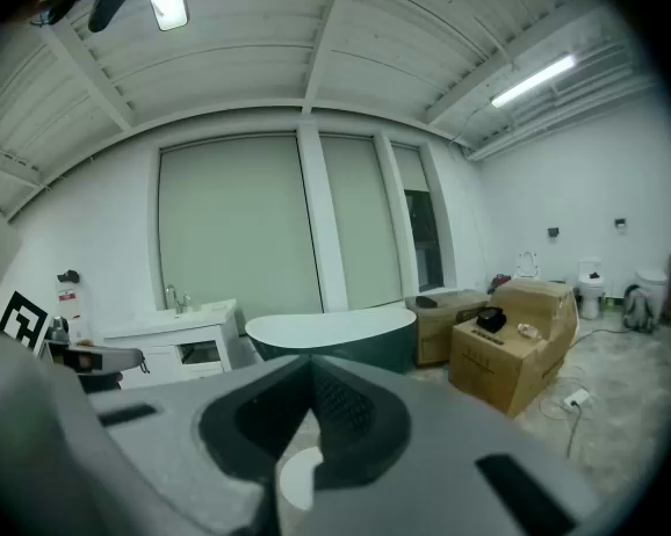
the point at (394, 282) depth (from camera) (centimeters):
202.4
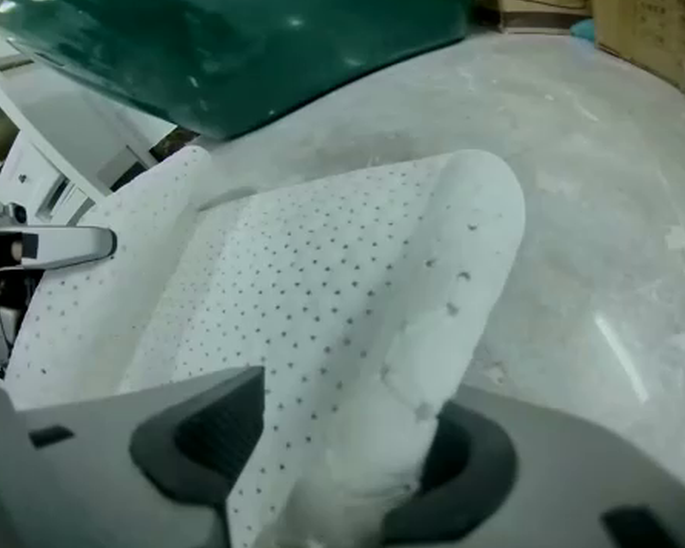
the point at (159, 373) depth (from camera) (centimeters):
18.0
